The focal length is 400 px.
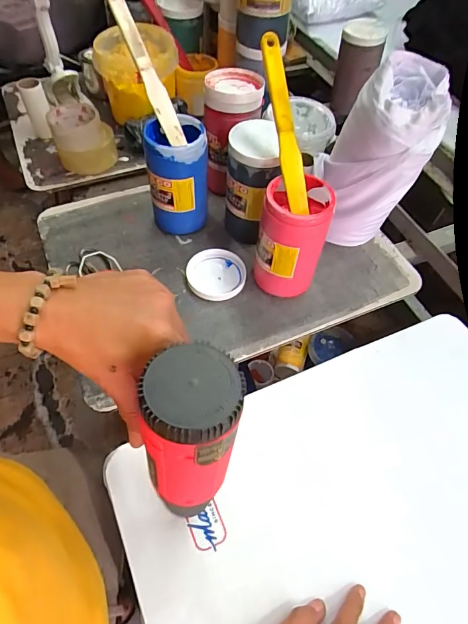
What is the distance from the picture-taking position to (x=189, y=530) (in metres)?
0.448

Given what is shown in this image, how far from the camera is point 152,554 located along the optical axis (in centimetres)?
43.5

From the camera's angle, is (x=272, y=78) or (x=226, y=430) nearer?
(x=226, y=430)

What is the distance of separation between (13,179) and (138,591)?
6.290 ft

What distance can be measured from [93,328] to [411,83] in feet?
1.797

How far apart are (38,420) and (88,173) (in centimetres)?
89.1

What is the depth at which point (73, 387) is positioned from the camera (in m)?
1.458

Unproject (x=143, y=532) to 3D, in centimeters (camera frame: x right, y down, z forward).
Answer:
(-10.1, 24.6, 44.4)

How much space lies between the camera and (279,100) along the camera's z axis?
516 mm

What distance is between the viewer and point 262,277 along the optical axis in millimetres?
645

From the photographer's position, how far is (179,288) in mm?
641

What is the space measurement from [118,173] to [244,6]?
36.8 centimetres

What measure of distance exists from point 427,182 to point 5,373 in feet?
4.848

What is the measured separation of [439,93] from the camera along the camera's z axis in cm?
52.0

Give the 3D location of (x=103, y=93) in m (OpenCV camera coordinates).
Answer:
(-0.303, -0.508, 0.931)

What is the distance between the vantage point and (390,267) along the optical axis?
2.233ft

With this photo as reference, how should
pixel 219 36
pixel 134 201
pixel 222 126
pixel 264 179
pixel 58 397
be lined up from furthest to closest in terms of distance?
1. pixel 58 397
2. pixel 219 36
3. pixel 134 201
4. pixel 222 126
5. pixel 264 179

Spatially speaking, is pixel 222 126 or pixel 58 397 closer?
pixel 222 126

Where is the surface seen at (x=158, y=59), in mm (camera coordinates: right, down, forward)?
(-150, -504, 800)

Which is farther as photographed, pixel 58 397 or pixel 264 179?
pixel 58 397

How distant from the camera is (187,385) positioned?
0.262 m

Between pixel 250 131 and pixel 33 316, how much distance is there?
0.465m

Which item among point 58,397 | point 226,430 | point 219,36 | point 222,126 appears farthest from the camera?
point 58,397
